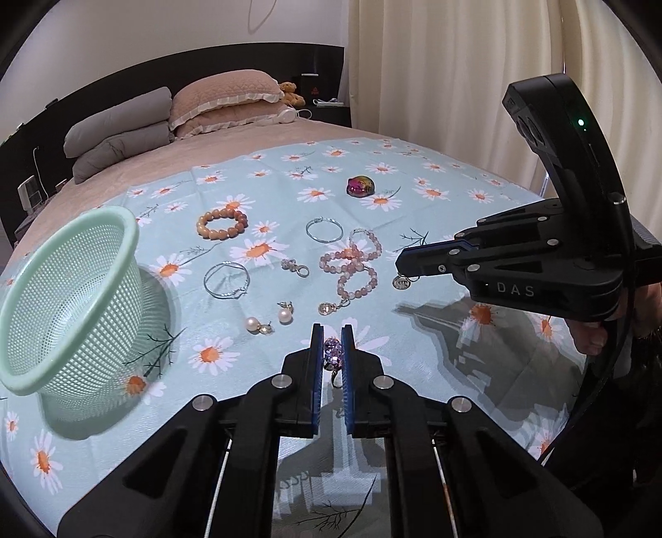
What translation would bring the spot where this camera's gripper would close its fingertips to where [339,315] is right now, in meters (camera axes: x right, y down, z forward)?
(0.007, 0.003, 0.075)

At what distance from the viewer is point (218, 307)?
205mm

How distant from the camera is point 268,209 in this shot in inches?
13.44

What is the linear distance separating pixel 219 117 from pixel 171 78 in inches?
21.51

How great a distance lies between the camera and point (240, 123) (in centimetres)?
115.5

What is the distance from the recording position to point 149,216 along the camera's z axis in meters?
0.324

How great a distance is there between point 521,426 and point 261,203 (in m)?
0.398

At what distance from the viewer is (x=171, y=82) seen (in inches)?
40.26

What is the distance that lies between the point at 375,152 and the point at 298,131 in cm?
41.7

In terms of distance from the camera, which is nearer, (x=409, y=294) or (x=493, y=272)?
(x=493, y=272)

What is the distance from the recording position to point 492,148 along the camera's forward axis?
0.901 m

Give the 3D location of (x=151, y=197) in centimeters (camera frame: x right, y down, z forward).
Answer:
(-35.4, -14.2, 39.6)

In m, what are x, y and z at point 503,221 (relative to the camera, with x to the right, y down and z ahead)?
(0.123, -0.035, 0.150)

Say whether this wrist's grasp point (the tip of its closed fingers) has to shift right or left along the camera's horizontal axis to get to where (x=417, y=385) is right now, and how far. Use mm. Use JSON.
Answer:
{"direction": "right", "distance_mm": 60}

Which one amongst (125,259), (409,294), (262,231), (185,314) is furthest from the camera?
(262,231)

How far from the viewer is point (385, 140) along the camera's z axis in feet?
2.585

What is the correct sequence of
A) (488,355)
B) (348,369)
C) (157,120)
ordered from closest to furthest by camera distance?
(348,369)
(488,355)
(157,120)

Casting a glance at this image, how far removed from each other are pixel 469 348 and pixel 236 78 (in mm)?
1550

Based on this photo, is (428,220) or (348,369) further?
(428,220)

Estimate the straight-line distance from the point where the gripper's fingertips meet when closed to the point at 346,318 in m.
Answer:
0.073

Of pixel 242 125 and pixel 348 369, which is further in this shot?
pixel 242 125

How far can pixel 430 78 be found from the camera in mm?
963

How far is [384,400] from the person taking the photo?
2.82 inches

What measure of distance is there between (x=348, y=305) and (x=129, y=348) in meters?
0.190

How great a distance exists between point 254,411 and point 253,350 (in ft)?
0.388

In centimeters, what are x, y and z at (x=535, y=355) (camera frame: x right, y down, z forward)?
(18.5, 7.8, 16.6)

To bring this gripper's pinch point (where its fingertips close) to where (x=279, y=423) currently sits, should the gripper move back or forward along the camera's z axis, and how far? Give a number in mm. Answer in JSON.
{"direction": "back", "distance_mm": 65}
